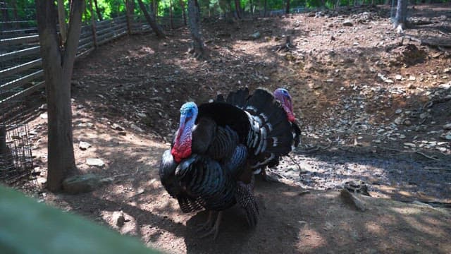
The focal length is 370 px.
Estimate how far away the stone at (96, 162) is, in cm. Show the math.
Opposite edges: (85, 161), (104, 163)
Physical span ~ 27.1 cm
Span in pixels = sqrt((104 - 85)**2 + (163 - 161)**2) = 19 px
Distance from the camera = focal length * physical span / span in pixels = 370 * 27.1 / 19 = 527.7 cm
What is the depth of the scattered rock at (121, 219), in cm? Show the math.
Opposite edges: (122, 211), (118, 227)
Physical span ~ 17.3 cm
Span in pixels = sqrt((122 - 118)**2 + (227 - 211)**2) = 16 px
Distance from the camera = focal length * physical span / span in pixels = 370 * 17.3 / 16 = 400.1 cm
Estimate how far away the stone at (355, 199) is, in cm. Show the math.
Opposite edges: (340, 191), (366, 209)
Physical span ~ 36.7 cm
Span in pixels = sqrt((366 - 340)**2 + (209 - 191)**2) = 32 px
Distance from the camera = focal length * physical span / span in pixels = 370 * 36.7 / 32 = 424.3 cm
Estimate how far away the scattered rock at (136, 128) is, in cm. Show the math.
Opposite edges: (130, 124), (143, 131)
Physical span ~ 31.0 cm
Span in pixels = sqrt((143 - 130)**2 + (131 - 124)**2) = 15 px
Distance from the camera = focal length * physical span / span in pixels = 370 * 31.0 / 15 = 764.7 cm
